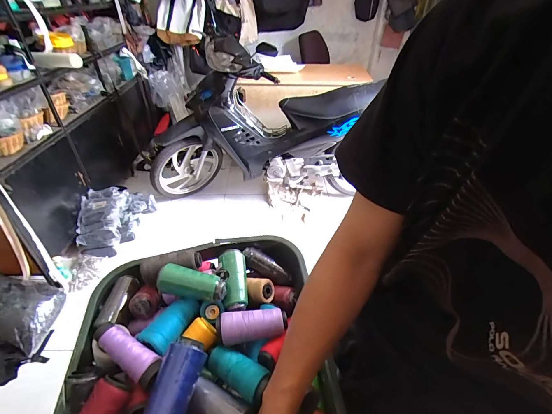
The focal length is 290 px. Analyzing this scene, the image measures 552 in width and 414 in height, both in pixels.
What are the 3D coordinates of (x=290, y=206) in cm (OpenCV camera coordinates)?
(10.5, -0.5, 206.9)

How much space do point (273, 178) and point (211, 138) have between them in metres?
0.464

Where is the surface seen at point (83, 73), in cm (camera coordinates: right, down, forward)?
(-109.6, -76.3, 167.8)

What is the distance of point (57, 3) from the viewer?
1.362m

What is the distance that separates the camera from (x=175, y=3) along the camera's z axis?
7.044 feet

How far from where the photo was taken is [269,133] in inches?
73.43

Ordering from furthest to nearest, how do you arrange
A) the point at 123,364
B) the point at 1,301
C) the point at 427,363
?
the point at 1,301, the point at 123,364, the point at 427,363

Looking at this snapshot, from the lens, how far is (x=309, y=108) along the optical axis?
166.4cm

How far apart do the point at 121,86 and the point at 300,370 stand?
225.7cm

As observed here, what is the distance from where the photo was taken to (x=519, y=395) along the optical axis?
252 millimetres

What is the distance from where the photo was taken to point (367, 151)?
0.924ft

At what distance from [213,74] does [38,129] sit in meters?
0.872

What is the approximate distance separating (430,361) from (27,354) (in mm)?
1564

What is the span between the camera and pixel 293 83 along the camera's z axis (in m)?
2.092

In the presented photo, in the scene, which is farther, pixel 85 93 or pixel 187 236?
pixel 187 236

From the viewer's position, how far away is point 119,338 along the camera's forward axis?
1.465 feet

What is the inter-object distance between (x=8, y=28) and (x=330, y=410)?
1.659m

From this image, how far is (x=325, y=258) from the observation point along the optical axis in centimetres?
35.9

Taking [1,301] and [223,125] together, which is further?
[223,125]

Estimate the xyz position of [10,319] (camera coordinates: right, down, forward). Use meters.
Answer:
(-1.097, 0.467, 1.221)

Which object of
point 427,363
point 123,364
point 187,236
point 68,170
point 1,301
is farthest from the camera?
point 187,236

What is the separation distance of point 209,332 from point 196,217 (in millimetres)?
1676

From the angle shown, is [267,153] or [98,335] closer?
[98,335]
